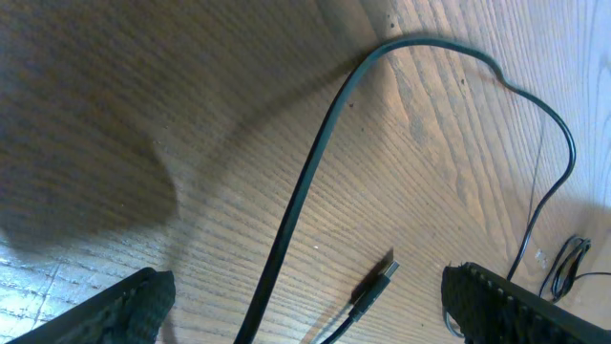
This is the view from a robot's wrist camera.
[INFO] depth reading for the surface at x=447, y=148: 21 cm
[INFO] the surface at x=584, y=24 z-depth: 28 cm
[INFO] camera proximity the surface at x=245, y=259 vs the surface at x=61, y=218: The surface at x=61, y=218
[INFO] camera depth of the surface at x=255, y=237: 14 cm
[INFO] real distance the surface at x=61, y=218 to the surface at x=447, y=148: 21 cm
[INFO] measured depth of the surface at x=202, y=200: 12 cm
